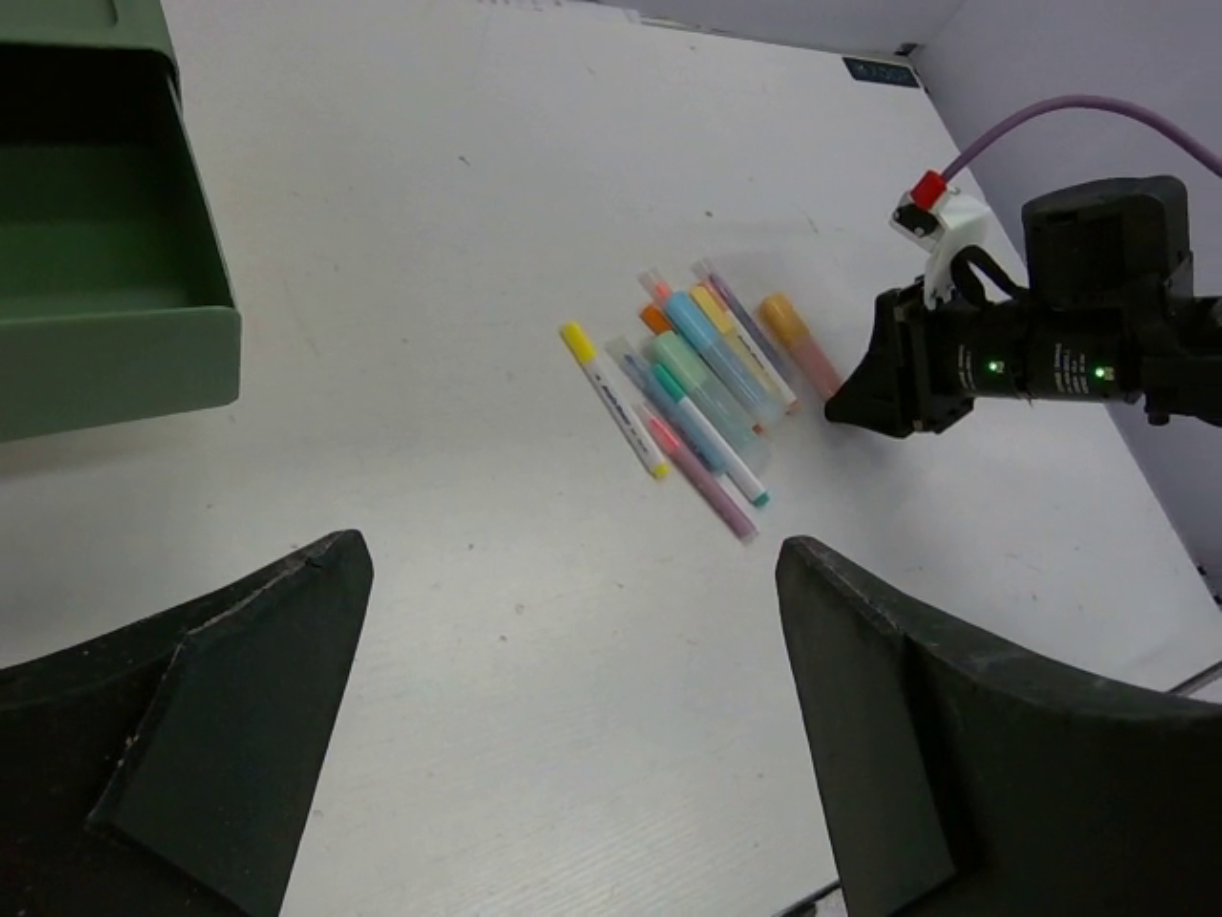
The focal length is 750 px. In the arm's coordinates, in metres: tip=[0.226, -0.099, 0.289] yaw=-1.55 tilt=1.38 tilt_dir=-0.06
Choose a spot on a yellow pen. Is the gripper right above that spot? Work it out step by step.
Yellow pen: at (611, 396)
Going straight down, the gripper lands at: (371, 730)
Error right in the picture ≈ 0.125 m
Error up in the picture ≈ 0.219 m
Picture right, in the arm's axes = (cos(yaw), sin(yaw)) = (cos(-1.55), sin(-1.55)) = (0.021, -1.000)
Picture up, in the arm's axes = (-sin(yaw), cos(yaw)) = (1.000, 0.021)
Move = error right × picture right + error up × picture up = 0.125 × (0.021, -1.000) + 0.219 × (1.000, 0.021) = (0.222, -0.120) m
Target = tip + move = (0.226, -0.099) + (0.222, -0.120) = (0.448, -0.219) m
Distance to move = √(0.222² + (-0.120)²) = 0.252 m
Lined up (within 0.02 m)? 0.252 ≥ 0.02, so no
